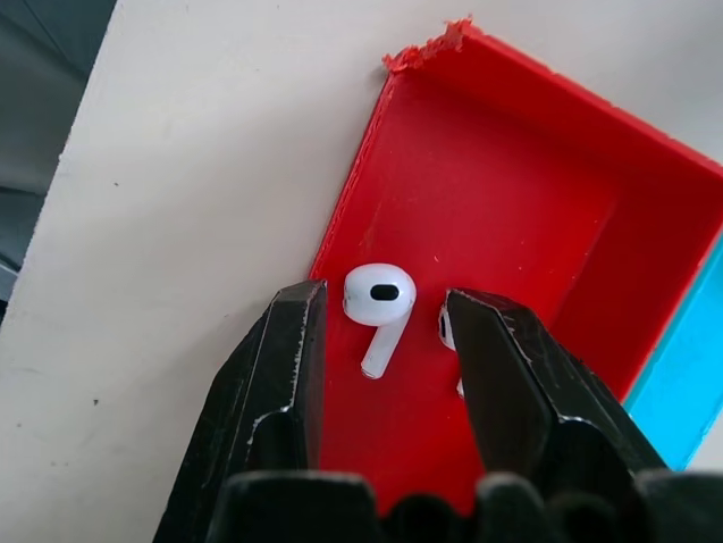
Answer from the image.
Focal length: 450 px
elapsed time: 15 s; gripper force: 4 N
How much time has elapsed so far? 15 s
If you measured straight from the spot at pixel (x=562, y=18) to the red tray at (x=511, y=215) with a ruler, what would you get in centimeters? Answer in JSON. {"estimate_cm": 4.8}
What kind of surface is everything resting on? A white, slightly marked tabletop
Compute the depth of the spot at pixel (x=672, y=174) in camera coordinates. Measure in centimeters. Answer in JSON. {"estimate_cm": 9.7}
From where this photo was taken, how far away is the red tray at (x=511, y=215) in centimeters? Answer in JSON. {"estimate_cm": 11.4}
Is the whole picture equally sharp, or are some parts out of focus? The middle of the scene is fairly sharp, while the gripper parts nearest the camera at the bottom are blurry.
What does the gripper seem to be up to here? It seems to be picking up or placing a white wireless earbud in a red open container.
